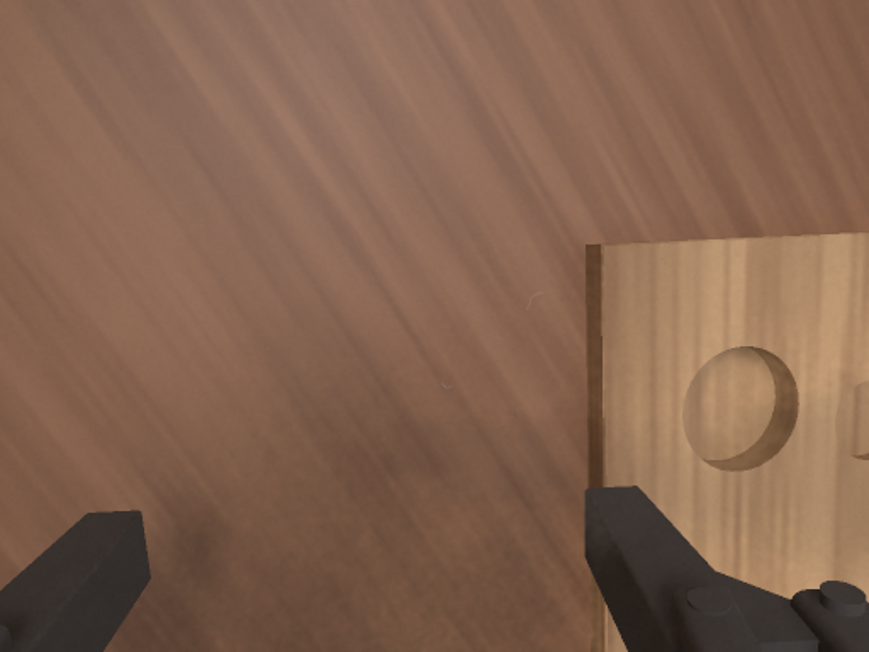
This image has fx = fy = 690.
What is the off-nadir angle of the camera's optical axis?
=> 12°
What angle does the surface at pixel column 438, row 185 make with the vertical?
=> 90°
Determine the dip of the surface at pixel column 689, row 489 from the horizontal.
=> 0°
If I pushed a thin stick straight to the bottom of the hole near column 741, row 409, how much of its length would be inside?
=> 1 centimeter
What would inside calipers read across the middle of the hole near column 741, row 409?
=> 3 centimeters
